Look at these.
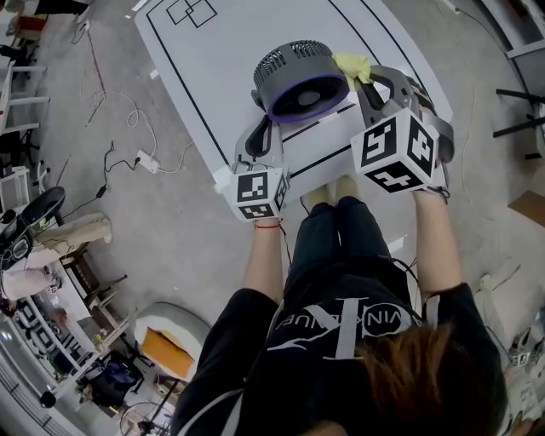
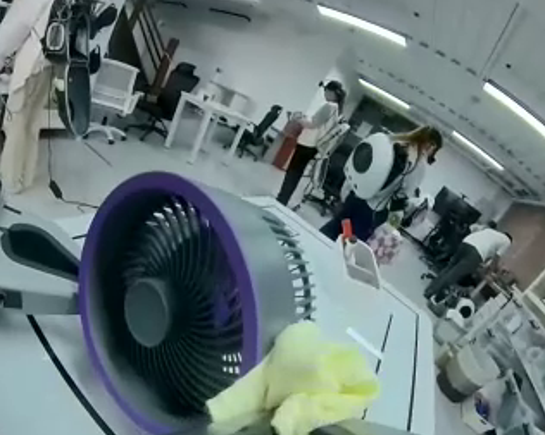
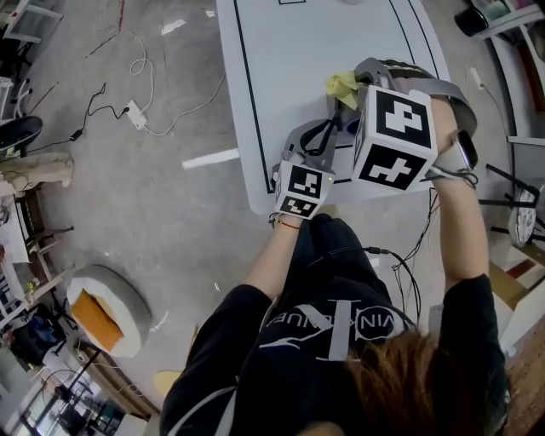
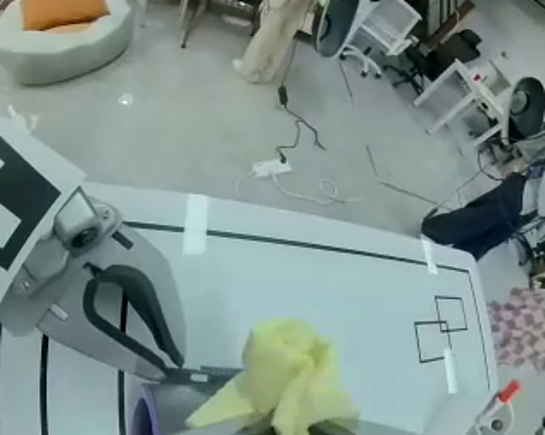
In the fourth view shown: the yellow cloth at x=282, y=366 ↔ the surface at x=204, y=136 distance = 1.63 metres
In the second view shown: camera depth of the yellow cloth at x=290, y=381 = 0.09 metres
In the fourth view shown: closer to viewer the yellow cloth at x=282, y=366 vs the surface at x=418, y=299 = The yellow cloth at x=282, y=366
